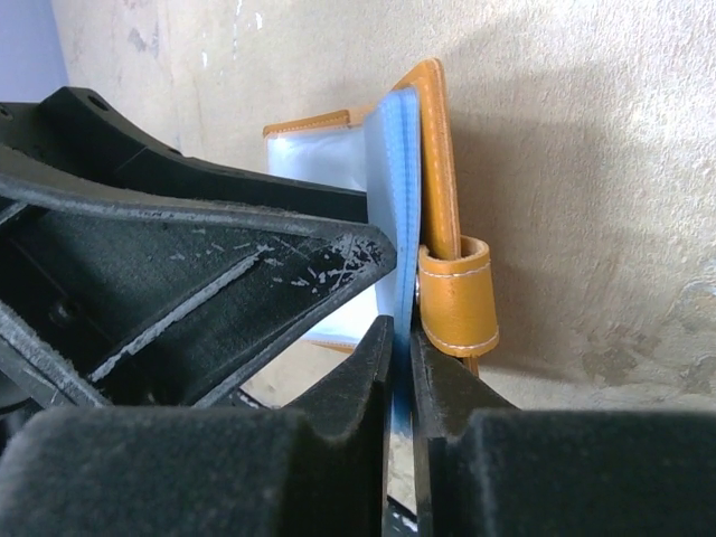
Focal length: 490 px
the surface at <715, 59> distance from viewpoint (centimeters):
9.6
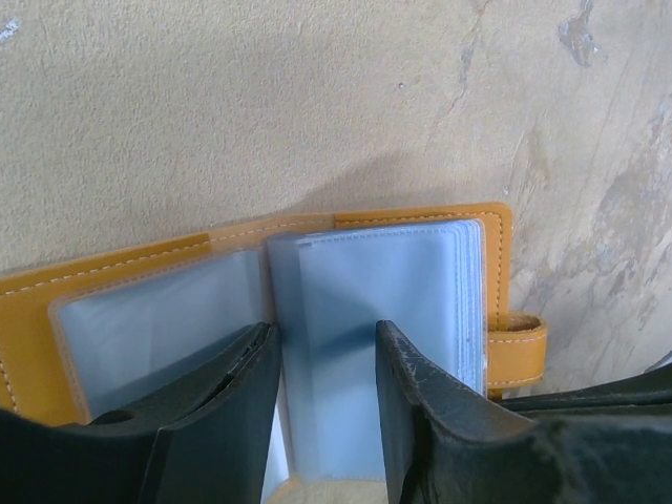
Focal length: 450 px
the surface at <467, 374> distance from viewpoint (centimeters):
14.8
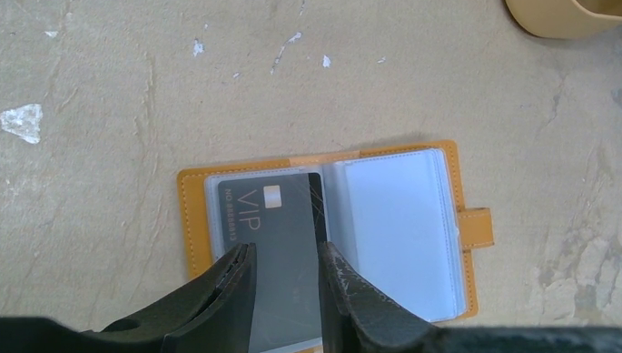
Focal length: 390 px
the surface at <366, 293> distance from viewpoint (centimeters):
9.3
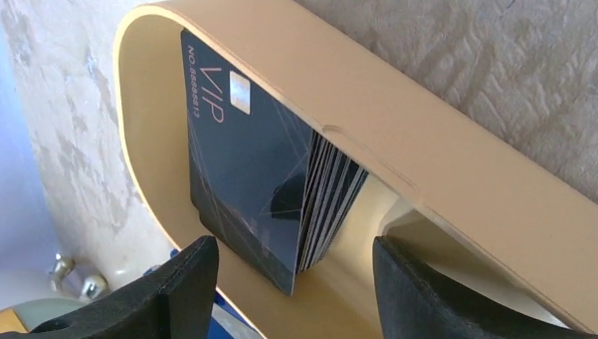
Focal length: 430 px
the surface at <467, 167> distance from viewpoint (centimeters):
9.3
